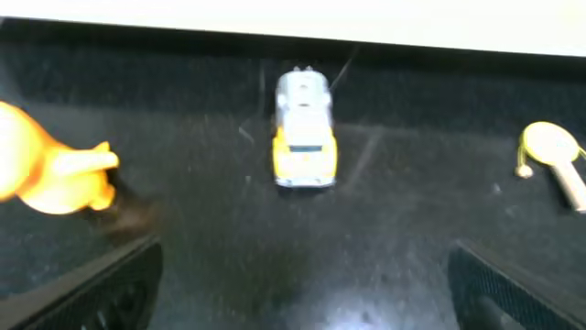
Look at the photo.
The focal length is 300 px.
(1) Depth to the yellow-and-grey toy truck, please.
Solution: Maybe 25.9 centimetres.
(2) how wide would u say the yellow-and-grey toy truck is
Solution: About 5.2 centimetres across.
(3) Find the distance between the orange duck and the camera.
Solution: The camera is 22.2 centimetres from the orange duck.
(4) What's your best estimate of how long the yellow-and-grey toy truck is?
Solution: I make the yellow-and-grey toy truck about 11.2 centimetres.
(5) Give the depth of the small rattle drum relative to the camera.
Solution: The camera is 31.7 centimetres from the small rattle drum.
